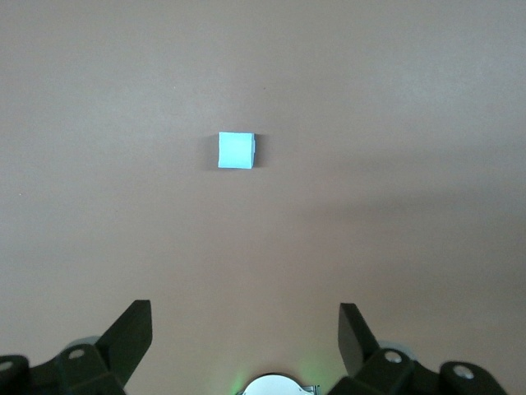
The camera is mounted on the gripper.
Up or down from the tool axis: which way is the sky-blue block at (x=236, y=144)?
In gripper coordinates, the vertical direction toward the sky-blue block at (x=236, y=144) is up.
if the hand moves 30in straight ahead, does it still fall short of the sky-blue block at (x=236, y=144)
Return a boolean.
False
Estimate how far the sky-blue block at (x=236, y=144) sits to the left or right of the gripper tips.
For the sky-blue block at (x=236, y=144): 4.1cm to the left.
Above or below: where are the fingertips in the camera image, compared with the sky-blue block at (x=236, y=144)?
The fingertips appear below the sky-blue block at (x=236, y=144) in the camera image.
